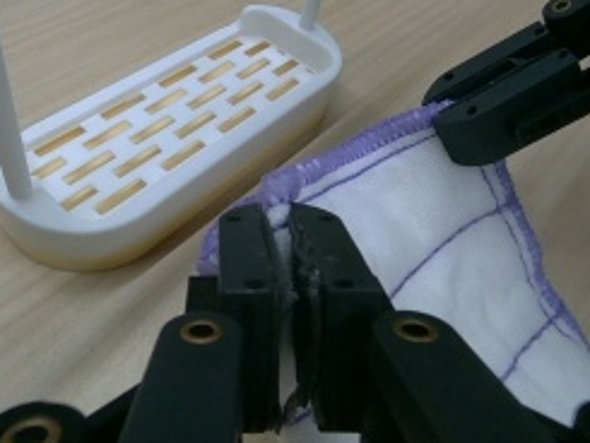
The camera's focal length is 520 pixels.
Relative to the camera, the rack @ (174, 138) sits at a depth of 0.205 m.
Relative to the camera, point (20, 323) sits at a depth of 0.160 m.
The photo places point (316, 95) at a depth of 0.230 m.
Point (465, 184) appears at a camera distance of 0.173 m.
Measured from the camera, point (302, 304) is 0.085 m away.
Point (251, 213) is at a depth of 0.108 m.
